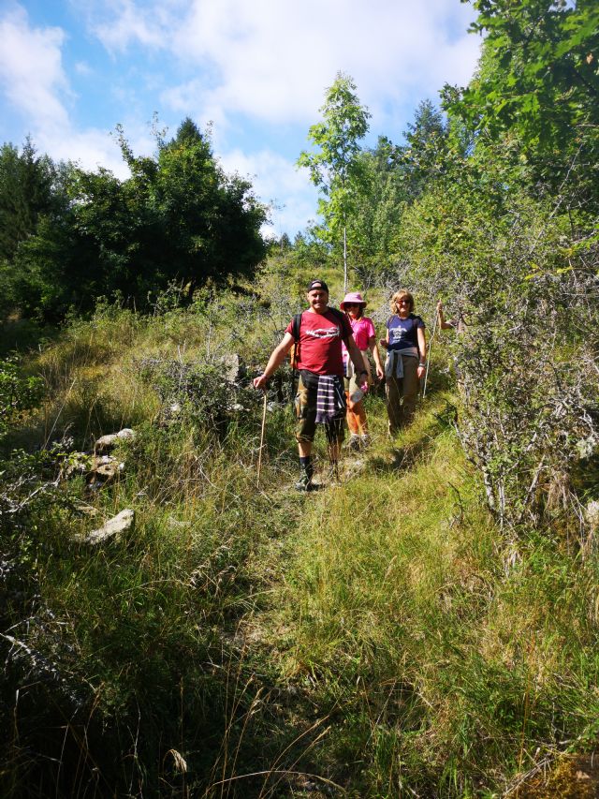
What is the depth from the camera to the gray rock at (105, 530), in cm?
298.6
